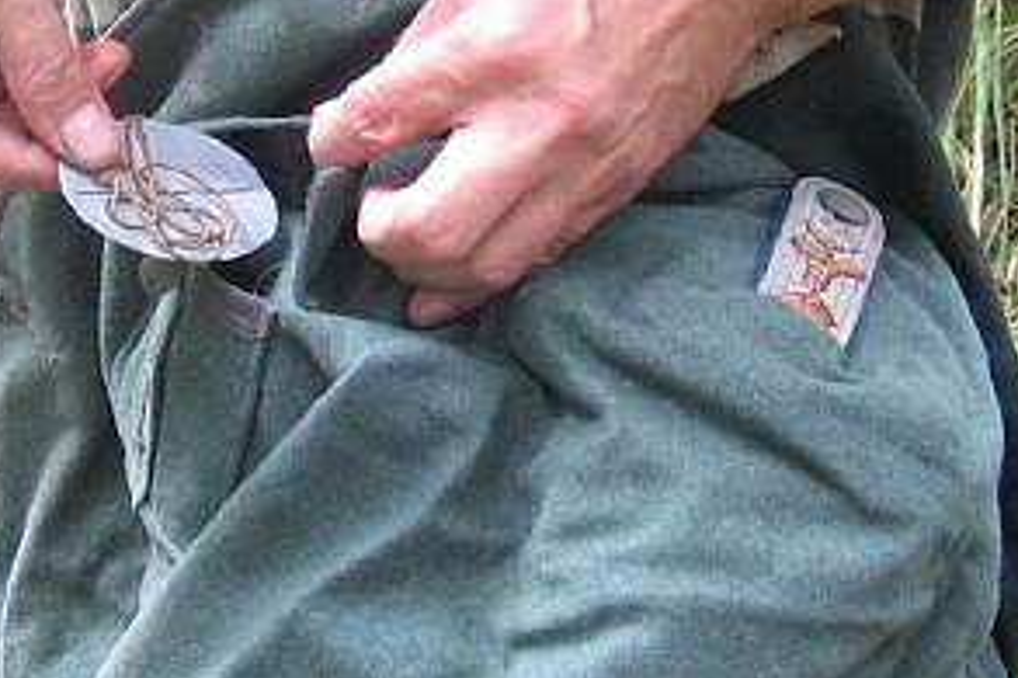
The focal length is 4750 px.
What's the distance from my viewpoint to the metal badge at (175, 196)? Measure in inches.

The camera is 55.8 in from the metal badge at (175, 196).

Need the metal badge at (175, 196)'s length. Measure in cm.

Somewhere around 6.6 cm.

